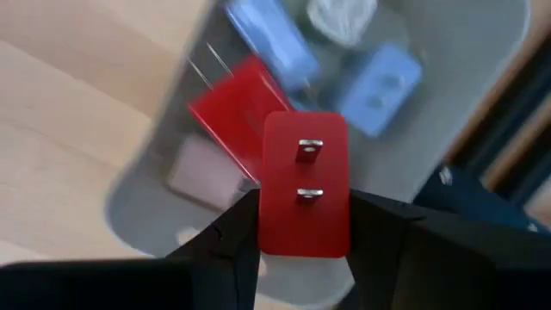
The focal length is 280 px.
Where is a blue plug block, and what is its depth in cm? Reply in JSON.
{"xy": [370, 100], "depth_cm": 15.2}
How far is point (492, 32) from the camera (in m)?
0.136
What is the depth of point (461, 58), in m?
0.146
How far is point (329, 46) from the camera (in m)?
0.165
